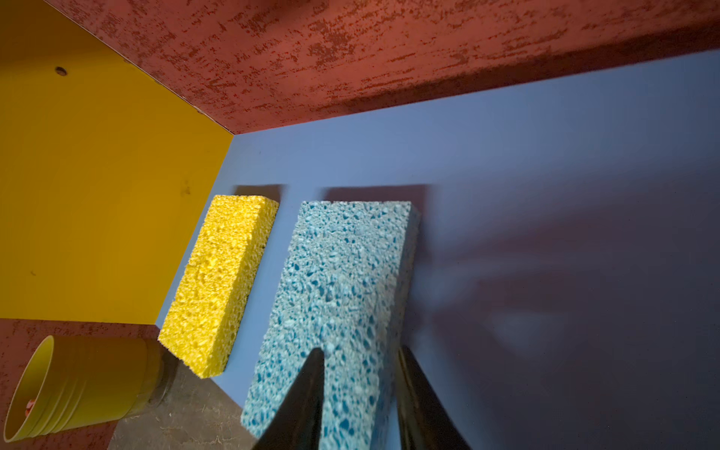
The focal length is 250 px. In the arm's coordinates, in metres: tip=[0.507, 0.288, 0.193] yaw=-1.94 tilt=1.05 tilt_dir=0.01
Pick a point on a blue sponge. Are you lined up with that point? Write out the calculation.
Blue sponge: at (338, 310)
Where the gripper would land if lowered vertically: (374, 362)
Gap right in the picture ≈ -0.018 m
Gap up in the picture ≈ 0.021 m
Picture right, in the arm's axes = (cos(yaw), sin(yaw)) = (cos(-1.94), sin(-1.94)) = (-0.361, -0.933)
Picture up, in the arm's axes = (-sin(yaw), cos(yaw)) = (0.933, -0.361)
Move = gap right · picture right + gap up · picture up = -0.018 · (-0.361, -0.933) + 0.021 · (0.933, -0.361) = (0.026, 0.009) m
Target = tip + move = (0.507, 0.288) + (0.026, 0.009) = (0.533, 0.297) m
Distance to move = √(0.026² + 0.009²) = 0.028 m
Lined up (within 0.02 m)? 0.028 ≥ 0.02, so no
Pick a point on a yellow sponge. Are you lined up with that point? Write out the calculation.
Yellow sponge: at (198, 332)
Where the gripper would land if lowered vertically: (374, 362)
Gap right in the picture ≈ -0.139 m
Gap up in the picture ≈ 0.017 m
Picture right, in the arm's axes = (cos(yaw), sin(yaw)) = (cos(-1.94), sin(-1.94)) = (-0.361, -0.933)
Picture up, in the arm's axes = (-sin(yaw), cos(yaw)) = (0.933, -0.361)
Move = gap right · picture right + gap up · picture up = -0.139 · (-0.361, -0.933) + 0.017 · (0.933, -0.361) = (0.066, 0.124) m
Target = tip + move = (0.507, 0.288) + (0.066, 0.124) = (0.573, 0.412) m
Distance to move = √(0.066² + 0.124²) = 0.140 m
Lined up (within 0.02 m)? 0.140 ≥ 0.02, so no
